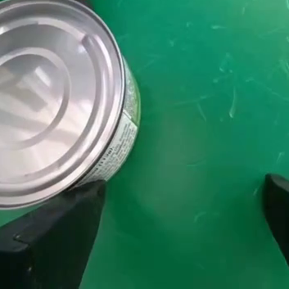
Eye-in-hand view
1. Along the tool's pointing axis, how far past the tip is the can at pixel (24,101)? Measure in inches. Digits only.
0.5
2. Give me the in-plane correction for aiming the gripper at the can at pixel (24,101). Measure in inches. Digits only. Positive means right and up.
-2.6, 1.3
